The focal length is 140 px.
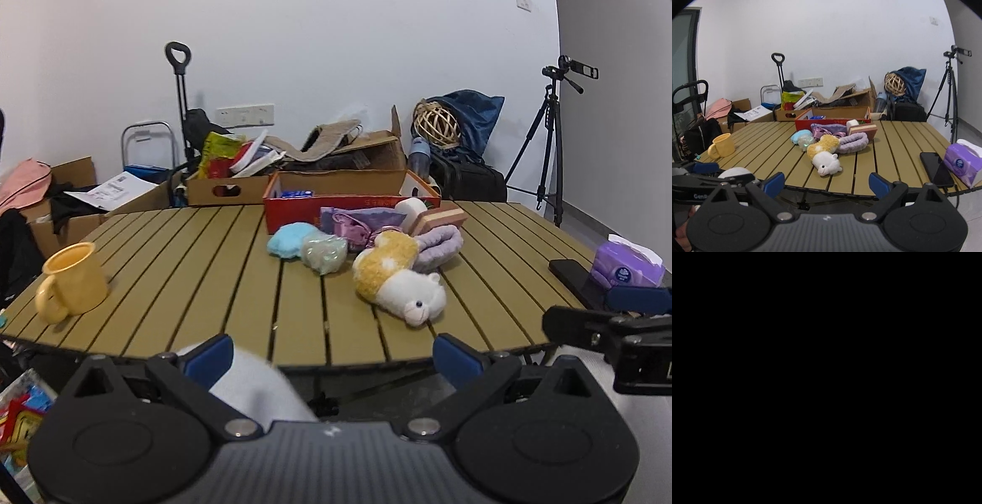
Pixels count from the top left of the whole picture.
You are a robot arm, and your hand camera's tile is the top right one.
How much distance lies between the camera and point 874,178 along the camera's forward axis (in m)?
0.120

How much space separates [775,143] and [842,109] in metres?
0.394

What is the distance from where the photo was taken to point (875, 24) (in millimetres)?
908

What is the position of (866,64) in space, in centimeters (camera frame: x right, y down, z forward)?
(34.0, -66.4, 110.0)

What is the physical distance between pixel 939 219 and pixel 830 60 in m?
1.351

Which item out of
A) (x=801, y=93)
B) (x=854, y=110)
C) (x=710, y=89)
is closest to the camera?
(x=854, y=110)

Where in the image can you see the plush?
(824, 155)

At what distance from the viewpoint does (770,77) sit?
1357 mm

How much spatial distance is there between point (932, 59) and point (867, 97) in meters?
0.831

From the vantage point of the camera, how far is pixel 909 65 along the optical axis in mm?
994

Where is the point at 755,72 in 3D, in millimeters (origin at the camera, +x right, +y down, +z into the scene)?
(-838, -776, 1374)

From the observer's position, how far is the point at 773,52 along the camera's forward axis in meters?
1.233

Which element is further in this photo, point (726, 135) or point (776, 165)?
point (726, 135)

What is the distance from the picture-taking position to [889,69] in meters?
1.065

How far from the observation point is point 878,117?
760 mm

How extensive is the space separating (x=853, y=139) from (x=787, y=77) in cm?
119.6

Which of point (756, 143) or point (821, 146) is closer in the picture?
point (821, 146)

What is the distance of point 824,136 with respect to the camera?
418 millimetres
